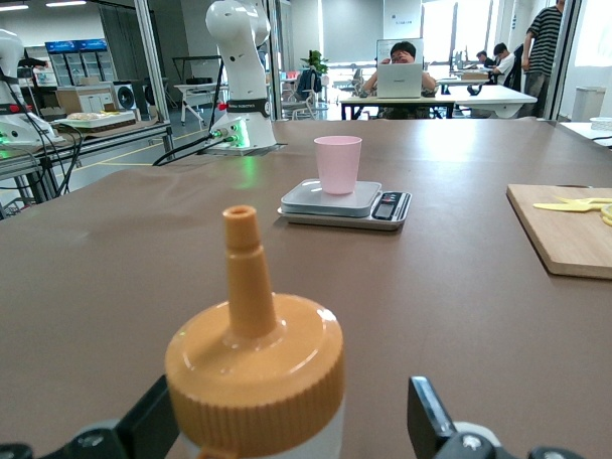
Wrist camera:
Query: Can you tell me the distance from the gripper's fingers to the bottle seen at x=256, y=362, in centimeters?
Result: about 6.7 cm
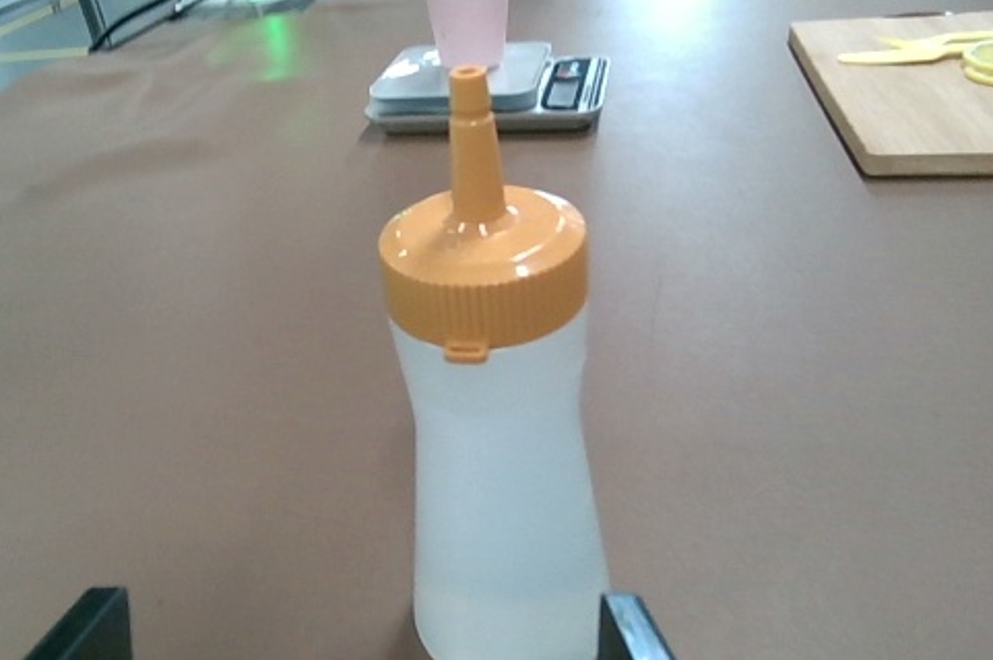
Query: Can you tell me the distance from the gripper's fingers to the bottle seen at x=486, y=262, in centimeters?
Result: about 8.0 cm
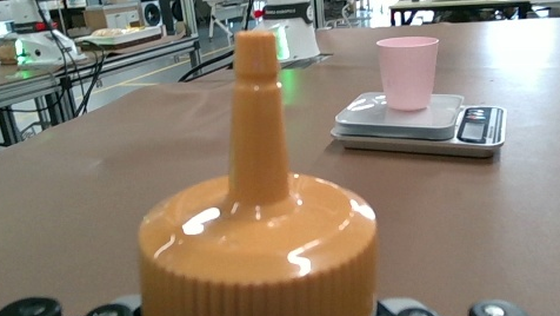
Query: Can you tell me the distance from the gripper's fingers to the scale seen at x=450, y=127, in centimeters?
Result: about 39.3 cm
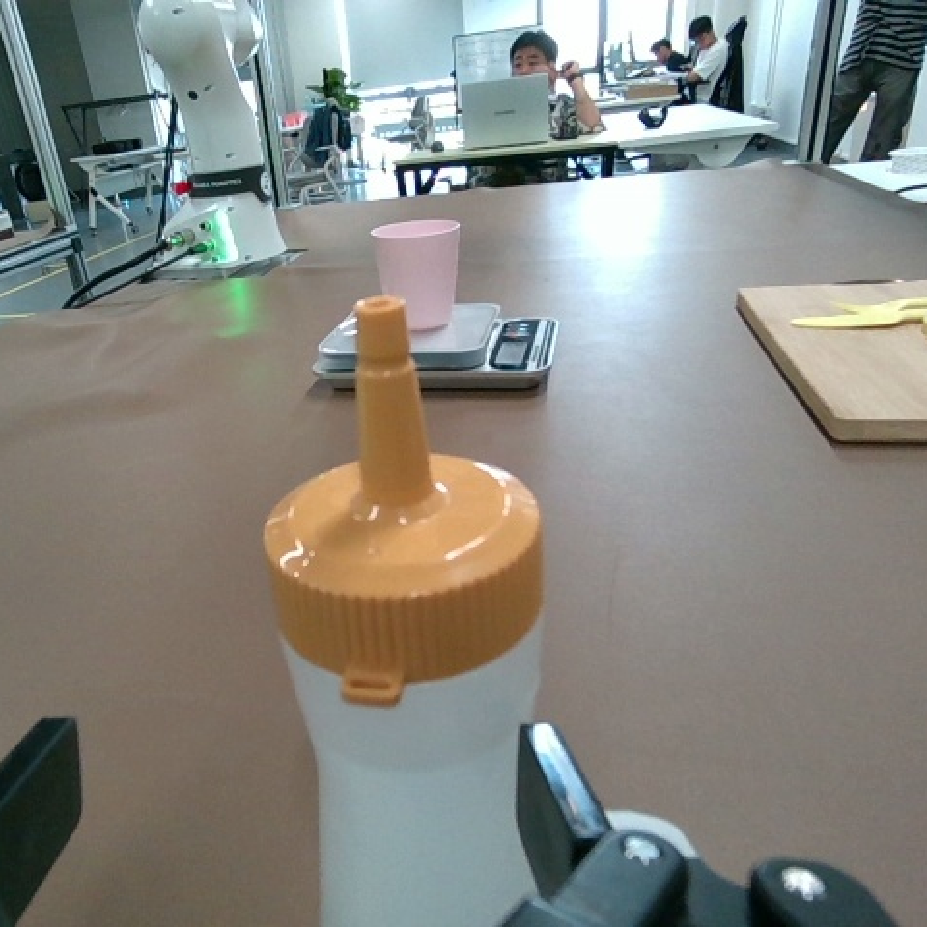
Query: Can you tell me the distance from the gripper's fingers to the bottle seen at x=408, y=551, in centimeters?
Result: about 6.2 cm
